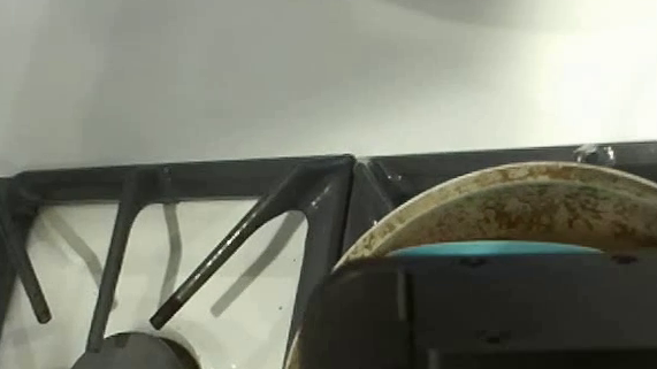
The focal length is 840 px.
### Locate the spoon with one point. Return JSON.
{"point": null}

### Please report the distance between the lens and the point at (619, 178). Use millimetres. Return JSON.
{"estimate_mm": 260}

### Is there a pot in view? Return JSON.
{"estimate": true}

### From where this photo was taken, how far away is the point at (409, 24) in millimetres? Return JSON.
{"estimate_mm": 439}

